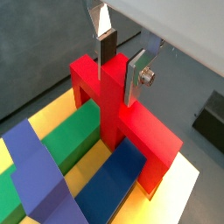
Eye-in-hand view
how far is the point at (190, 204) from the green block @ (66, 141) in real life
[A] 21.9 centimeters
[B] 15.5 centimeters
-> [A] 21.9 centimeters
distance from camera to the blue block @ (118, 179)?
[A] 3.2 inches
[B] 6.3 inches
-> [B] 6.3 inches
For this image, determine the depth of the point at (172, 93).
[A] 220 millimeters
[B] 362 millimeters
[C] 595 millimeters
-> [B] 362 millimeters
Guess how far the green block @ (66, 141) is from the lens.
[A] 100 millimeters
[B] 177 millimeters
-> [B] 177 millimeters
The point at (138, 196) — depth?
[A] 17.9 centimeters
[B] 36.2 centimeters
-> [A] 17.9 centimeters
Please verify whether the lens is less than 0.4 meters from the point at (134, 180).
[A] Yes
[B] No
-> [A] Yes
